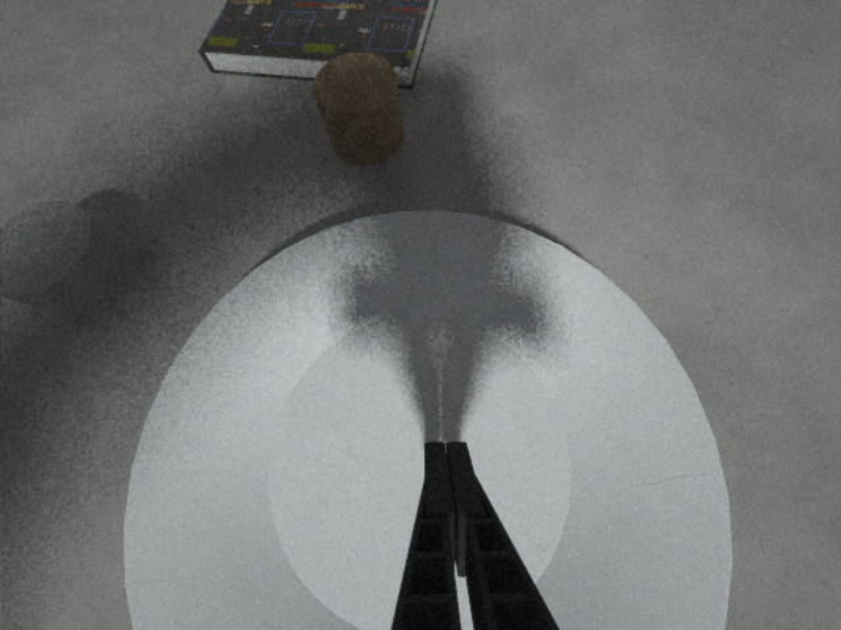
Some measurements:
Which gripper-frame move puts the fingers right at pixel (798, 110), in meters? Reply in plain English.
I'd say 0.200 m to the right, 0.153 m up and 0.093 m forward.
teleop check: sideways distance from claw to the plate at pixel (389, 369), in meters? Reply in plain English.
About 0.022 m to the left.
I need to line up with the cylinder near (360, 108). How far sideways, in meters? Reply in plain English.
Looks like 0.037 m to the left.
What horizontal-and-vertical displacement aligns the gripper with pixel (831, 125), in meters? Reply in plain English.
You'd go 0.212 m to the right and 0.144 m up.
Wrist camera view: which way, up or down, to aim the gripper at the plate? Reply in plain English.
Head up to aim at the plate.
